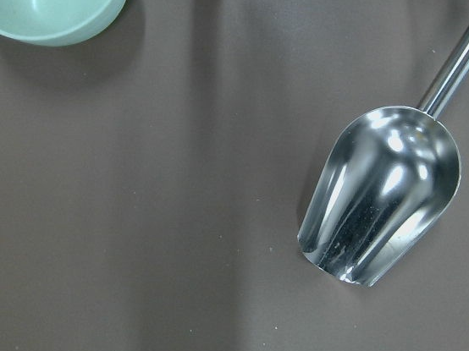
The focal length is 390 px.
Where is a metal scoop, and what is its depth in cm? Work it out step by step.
Location: (380, 197)
Endpoints: (366, 112), (460, 172)
Size in pixels = sqrt((460 - 366)^2 + (172 - 112)^2) = 112 px
True size: about 8.2 cm
Distance from the camera = focal length * true size / size in pixels = 390 * 8.2 / 112 = 28.6 cm
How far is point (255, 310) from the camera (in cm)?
32.4
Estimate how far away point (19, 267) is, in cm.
32.9
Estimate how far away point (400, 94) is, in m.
0.343
